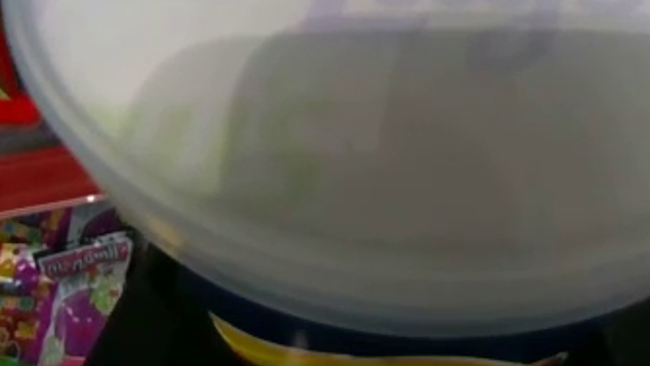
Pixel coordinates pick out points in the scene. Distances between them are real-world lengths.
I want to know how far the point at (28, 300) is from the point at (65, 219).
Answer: Approximately 0.106 m.
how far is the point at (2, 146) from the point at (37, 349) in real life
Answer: Approximately 0.429 m.
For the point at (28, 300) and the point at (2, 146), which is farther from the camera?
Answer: The point at (28, 300).
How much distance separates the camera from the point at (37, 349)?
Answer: Approximately 0.717 m.
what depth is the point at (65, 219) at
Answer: Approximately 0.795 m.
